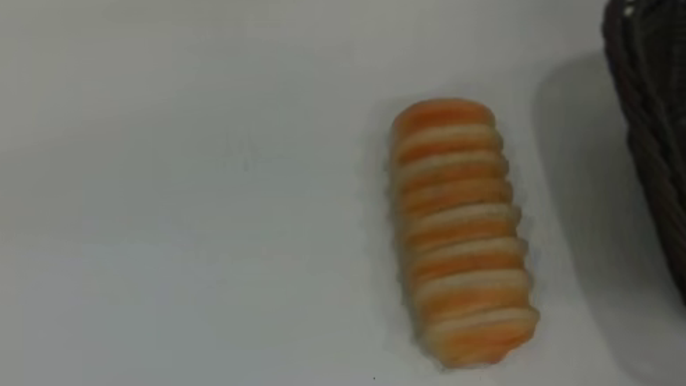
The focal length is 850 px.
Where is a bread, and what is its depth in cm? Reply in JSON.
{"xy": [458, 216], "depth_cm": 44.0}
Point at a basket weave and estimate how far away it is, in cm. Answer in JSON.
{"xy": [656, 14], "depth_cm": 43.2}
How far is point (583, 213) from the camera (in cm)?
47.7
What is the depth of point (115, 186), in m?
0.491
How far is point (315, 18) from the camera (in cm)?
51.4
